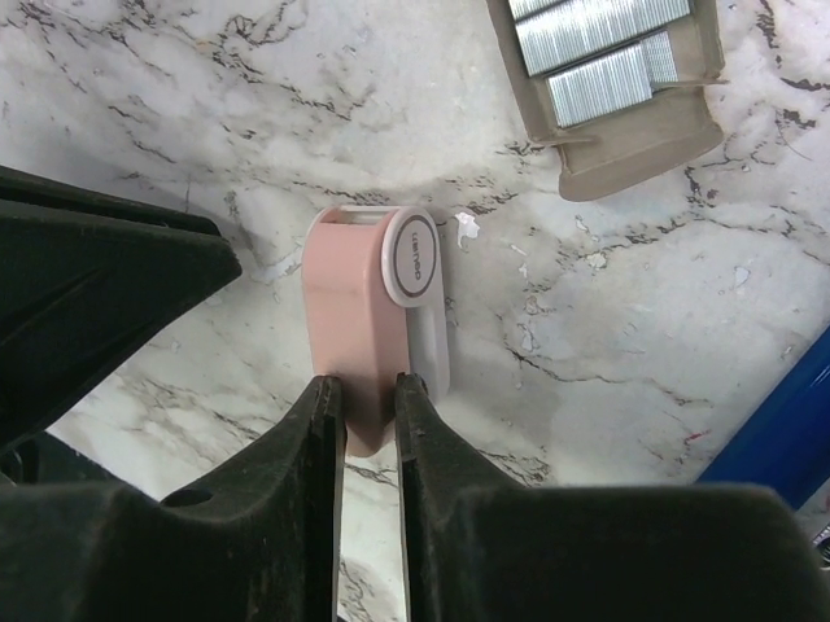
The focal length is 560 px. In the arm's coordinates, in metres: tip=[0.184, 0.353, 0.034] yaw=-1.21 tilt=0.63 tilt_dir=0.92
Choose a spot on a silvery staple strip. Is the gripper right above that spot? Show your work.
Silvery staple strip: at (611, 83)
Spot straight below the gripper: (371, 385)
Offset right in the image ~ 0.050 m
Offset up in the image ~ 0.074 m
Image right, in the arm's axes = (cos(yaw), sin(yaw)) = (cos(-1.21), sin(-1.21)) = (0.353, -0.936)
Image up, in the arm's axes = (-sin(yaw), cos(yaw)) = (0.936, 0.353)
Move = offset right * image right + offset up * image up = 0.050 * (0.353, -0.936) + 0.074 * (0.936, 0.353) = (0.087, -0.021) m
Target = tip + move = (0.184, 0.353) + (0.087, -0.021) = (0.271, 0.332) m
Distance to move = sqrt(0.087**2 + (-0.021)**2) = 0.089 m
Lined up (within 0.02 m)? 0.089 >= 0.02, so no
